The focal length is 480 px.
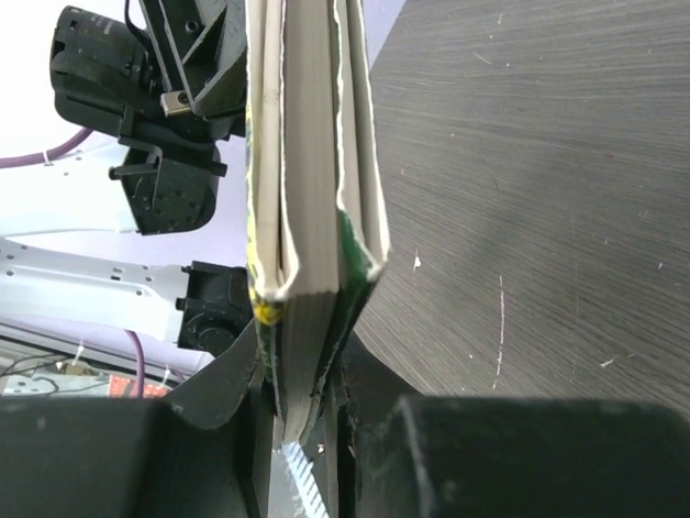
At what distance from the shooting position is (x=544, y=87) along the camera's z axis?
1.231 ft

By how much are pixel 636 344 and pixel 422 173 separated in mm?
266

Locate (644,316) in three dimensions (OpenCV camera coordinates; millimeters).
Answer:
(153, 29, 253)

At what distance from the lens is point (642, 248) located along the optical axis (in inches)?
10.55

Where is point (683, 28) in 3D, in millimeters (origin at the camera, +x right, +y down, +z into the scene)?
(201, -137, 297)

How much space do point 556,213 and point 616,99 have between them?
81 millimetres

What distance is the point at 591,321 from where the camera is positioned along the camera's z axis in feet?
0.903

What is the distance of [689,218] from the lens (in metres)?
0.254

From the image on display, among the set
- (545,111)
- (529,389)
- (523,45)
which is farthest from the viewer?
(523,45)

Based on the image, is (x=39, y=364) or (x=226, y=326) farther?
(x=39, y=364)

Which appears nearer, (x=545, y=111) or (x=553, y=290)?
(x=553, y=290)

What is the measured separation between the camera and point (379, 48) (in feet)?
2.242

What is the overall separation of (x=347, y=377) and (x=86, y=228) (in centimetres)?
33.2

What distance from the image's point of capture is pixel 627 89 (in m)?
0.312

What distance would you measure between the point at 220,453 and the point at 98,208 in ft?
1.133

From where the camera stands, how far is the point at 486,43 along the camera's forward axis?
0.463 metres

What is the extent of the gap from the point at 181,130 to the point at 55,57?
8.6 cm

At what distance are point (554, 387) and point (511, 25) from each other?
12.92 inches

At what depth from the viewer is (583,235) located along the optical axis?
300 millimetres

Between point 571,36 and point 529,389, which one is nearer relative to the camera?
point 529,389

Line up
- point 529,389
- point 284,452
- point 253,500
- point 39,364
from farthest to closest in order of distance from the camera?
point 39,364
point 284,452
point 529,389
point 253,500

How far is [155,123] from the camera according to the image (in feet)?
1.068

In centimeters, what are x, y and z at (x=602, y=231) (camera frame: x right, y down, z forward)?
(15.1, -1.6, 29.1)
